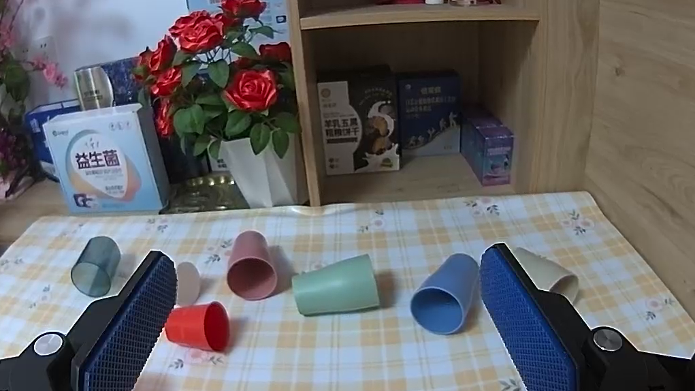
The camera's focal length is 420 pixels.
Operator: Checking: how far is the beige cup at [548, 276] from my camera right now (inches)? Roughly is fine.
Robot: 17 in
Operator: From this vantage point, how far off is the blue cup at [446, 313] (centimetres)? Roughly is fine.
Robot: 49 cm
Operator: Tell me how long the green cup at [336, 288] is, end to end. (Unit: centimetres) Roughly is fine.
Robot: 10 cm
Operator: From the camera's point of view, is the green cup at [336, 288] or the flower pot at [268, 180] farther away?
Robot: The flower pot
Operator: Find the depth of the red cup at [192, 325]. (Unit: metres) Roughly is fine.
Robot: 0.45 m
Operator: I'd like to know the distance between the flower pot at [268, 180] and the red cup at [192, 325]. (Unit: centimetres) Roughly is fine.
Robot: 35 cm
